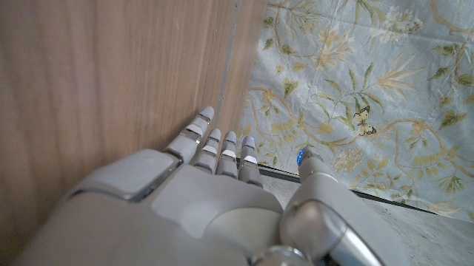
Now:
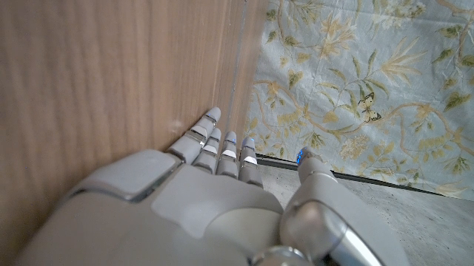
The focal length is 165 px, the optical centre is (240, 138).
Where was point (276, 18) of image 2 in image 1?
[273, 25]
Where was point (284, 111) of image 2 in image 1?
[279, 119]
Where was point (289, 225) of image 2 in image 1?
on the gripper
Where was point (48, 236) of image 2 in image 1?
on the gripper
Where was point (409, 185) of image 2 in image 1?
[402, 201]
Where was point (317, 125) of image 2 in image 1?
[311, 136]
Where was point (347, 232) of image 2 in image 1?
on the gripper
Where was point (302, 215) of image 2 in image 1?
on the gripper
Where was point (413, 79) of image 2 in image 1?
[409, 95]
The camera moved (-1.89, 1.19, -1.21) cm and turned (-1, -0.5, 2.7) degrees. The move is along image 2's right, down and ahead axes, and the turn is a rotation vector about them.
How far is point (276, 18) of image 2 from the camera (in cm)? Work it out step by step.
Same point in image 1: (273, 25)
Lens distortion: small, but non-square pixels can throw off triangulation
Depth by eye ~ 46.1 cm
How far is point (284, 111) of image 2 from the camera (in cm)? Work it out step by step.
Same point in image 1: (279, 119)
Lens distortion: small
Without the rotation = (279, 119) rotated by (1, 0.5, -2.7) degrees = (280, 114)
Disparity in x = 280 - 284 = -4 px, too small to triangulate
Depth by eye ~ 54.3 cm
